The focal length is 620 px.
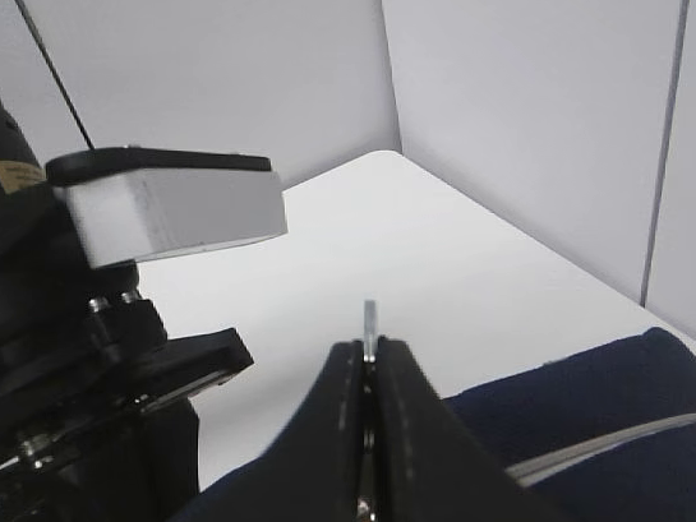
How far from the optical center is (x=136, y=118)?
0.663m

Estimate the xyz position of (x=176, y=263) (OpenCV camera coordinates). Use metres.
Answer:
(-0.192, 0.003, 0.714)

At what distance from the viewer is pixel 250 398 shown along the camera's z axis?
21.03 inches

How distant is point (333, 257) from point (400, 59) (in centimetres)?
26.7

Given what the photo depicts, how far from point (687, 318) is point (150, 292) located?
51.4 centimetres

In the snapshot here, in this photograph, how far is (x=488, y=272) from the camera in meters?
0.598

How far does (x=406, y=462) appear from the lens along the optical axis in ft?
0.253

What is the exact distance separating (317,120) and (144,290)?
0.286 meters

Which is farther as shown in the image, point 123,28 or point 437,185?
point 437,185

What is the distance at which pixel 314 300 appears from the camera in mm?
617

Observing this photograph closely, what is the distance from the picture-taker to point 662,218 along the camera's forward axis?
0.471m

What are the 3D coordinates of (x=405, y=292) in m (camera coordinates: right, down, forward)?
(0.055, 0.031, 0.599)

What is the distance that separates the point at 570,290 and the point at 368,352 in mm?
489

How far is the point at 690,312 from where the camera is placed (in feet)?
1.589

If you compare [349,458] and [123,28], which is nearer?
[349,458]

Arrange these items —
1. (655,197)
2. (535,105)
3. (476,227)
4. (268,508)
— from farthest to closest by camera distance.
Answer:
(476,227), (535,105), (655,197), (268,508)

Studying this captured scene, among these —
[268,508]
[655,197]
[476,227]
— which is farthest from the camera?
[476,227]

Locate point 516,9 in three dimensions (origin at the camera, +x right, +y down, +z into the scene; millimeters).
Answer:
(143, -213, 523)

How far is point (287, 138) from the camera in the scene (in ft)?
2.508

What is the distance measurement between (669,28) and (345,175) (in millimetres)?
452

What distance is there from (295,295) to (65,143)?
275mm

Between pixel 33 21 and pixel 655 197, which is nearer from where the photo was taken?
pixel 655 197

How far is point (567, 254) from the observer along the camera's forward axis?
601mm
